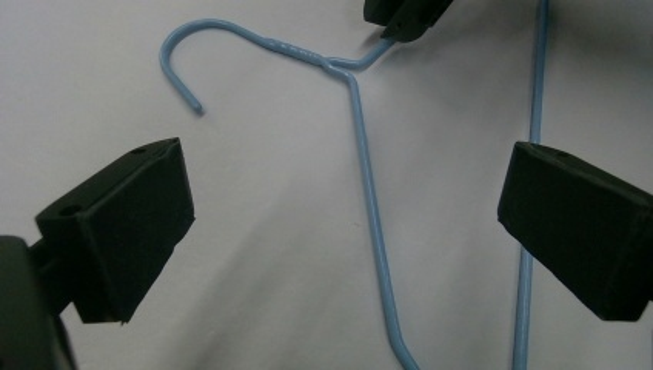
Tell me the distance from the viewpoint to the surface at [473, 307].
approx. 5.3 in
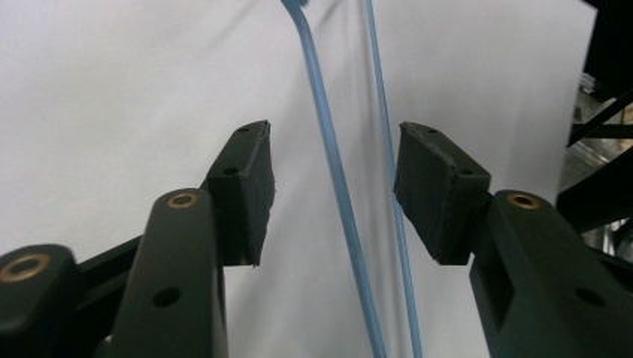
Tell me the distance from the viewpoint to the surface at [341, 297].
approx. 6.5 in
